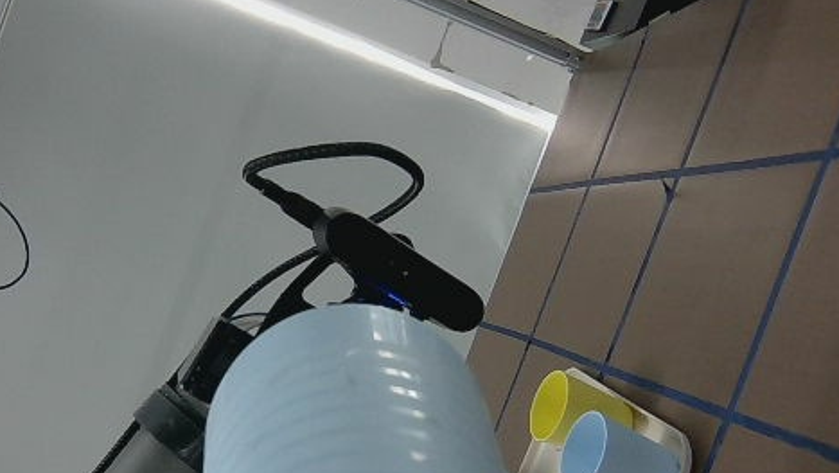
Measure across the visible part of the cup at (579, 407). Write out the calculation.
True size ≈ 9.7 cm
Edges: (532, 407), (629, 407)
Size in the image = 629 - 532 = 97 px
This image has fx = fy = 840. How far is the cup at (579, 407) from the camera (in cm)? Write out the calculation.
Distance from the camera = focal length · true size / size in the image = 840 · 9.7 / 97 = 84.0 cm
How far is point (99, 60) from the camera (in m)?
2.153
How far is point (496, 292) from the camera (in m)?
1.417
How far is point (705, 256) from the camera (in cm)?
84.0
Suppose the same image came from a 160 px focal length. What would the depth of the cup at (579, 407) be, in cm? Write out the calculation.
Distance from the camera = focal length · true size / size in the image = 160 · 9.7 / 97 = 16.0 cm
